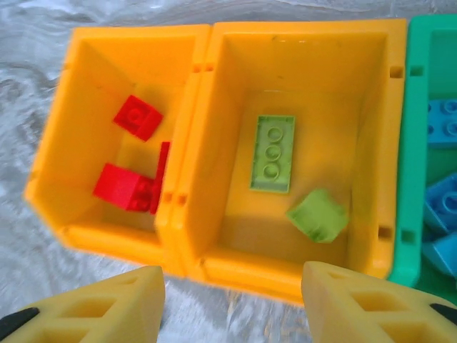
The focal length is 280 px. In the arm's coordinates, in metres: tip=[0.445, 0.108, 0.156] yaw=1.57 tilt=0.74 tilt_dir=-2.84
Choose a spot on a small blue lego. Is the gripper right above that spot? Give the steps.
Small blue lego: pixel (441, 110)
Where the gripper would land: (271, 260)
Error right in the picture ≈ 0.124 m
Error up in the picture ≈ 0.099 m
Picture right, in the arm's axes = (cos(yaw), sin(yaw)) = (cos(1.57), sin(1.57)) = (0.001, 1.000)
Picture up, in the arm's axes = (-sin(yaw), cos(yaw)) = (-1.000, 0.001)
Move = error right × picture right + error up × picture up = 0.124 × (0.001, 1.000) + 0.099 × (-1.000, 0.001) = (-0.099, 0.124) m
Target = tip + move = (0.445, 0.108) + (-0.099, 0.124) = (0.346, 0.232) m
Length of the move = √((-0.099)² + 0.124²) = 0.159 m
Lined up (within 0.02 m)? 0.159 ≥ 0.02, so no
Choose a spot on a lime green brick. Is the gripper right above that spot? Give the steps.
Lime green brick: pixel (318, 216)
Where the gripper would land: (271, 260)
Error right in the picture ≈ 0.033 m
Error up in the picture ≈ 0.030 m
Picture right, in the arm's axes = (cos(yaw), sin(yaw)) = (cos(1.57), sin(1.57)) = (0.001, 1.000)
Picture up, in the arm's axes = (-sin(yaw), cos(yaw)) = (-1.000, 0.001)
Move = error right × picture right + error up × picture up = 0.033 × (0.001, 1.000) + 0.030 × (-1.000, 0.001) = (-0.030, 0.033) m
Target = tip + move = (0.445, 0.108) + (-0.030, 0.033) = (0.415, 0.141) m
Length of the move = √((-0.030)² + 0.033²) = 0.045 m
Lined up (within 0.02 m)? 0.045 ≥ 0.02, so no
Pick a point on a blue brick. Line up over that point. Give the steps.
Blue brick: pixel (440, 251)
Where the gripper would land: (271, 260)
Error right in the picture ≈ 0.101 m
Error up in the picture ≈ 0.004 m
Picture right, in the arm's axes = (cos(yaw), sin(yaw)) = (cos(1.57), sin(1.57)) = (0.001, 1.000)
Picture up, in the arm's axes = (-sin(yaw), cos(yaw)) = (-1.000, 0.001)
Move = error right × picture right + error up × picture up = 0.101 × (0.001, 1.000) + 0.004 × (-1.000, 0.001) = (-0.004, 0.101) m
Target = tip + move = (0.445, 0.108) + (-0.004, 0.101) = (0.441, 0.209) m
Length of the move = √((-0.004)² + 0.101²) = 0.101 m
Lined up before moving (within 0.02 m)? 0.101 ≥ 0.02, so no
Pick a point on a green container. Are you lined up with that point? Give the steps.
Green container: pixel (424, 164)
Where the gripper would land: (271, 260)
Error right in the picture ≈ 0.085 m
Error up in the picture ≈ 0.048 m
Picture right, in the arm's axes = (cos(yaw), sin(yaw)) = (cos(1.57), sin(1.57)) = (0.001, 1.000)
Picture up, in the arm's axes = (-sin(yaw), cos(yaw)) = (-1.000, 0.001)
Move = error right × picture right + error up × picture up = 0.085 × (0.001, 1.000) + 0.048 × (-1.000, 0.001) = (-0.048, 0.085) m
Target = tip + move = (0.445, 0.108) + (-0.048, 0.085) = (0.397, 0.193) m
Length of the move = √((-0.048)² + 0.085²) = 0.098 m
Lined up (within 0.02 m)? 0.098 ≥ 0.02, so no
